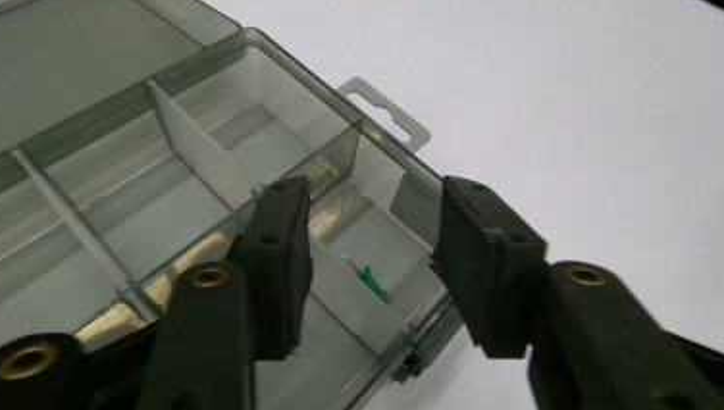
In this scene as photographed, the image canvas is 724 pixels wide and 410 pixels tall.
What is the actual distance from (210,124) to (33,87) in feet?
0.262

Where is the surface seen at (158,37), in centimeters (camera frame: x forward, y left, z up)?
(20.2, 10.0, 8.2)

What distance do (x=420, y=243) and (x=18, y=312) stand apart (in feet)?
0.497

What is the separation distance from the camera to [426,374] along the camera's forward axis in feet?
0.501

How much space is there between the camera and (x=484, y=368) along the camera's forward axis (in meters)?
0.157

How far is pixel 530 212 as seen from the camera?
0.643 ft

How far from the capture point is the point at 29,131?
0.562 ft

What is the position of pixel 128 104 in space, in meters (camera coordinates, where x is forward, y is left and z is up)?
(0.150, 0.085, 0.037)

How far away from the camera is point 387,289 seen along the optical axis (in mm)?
166

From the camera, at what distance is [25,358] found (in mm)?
56

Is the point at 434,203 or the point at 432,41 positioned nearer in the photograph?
the point at 434,203

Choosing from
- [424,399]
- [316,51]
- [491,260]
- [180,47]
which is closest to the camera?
[491,260]

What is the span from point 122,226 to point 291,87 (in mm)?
88

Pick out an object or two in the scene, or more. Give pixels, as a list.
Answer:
- small green pin (374,281)

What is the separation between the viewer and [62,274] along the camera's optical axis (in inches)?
5.90

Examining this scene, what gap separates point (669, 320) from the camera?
179 mm

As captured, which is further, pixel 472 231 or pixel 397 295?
pixel 397 295

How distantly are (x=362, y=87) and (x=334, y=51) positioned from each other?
0.231ft
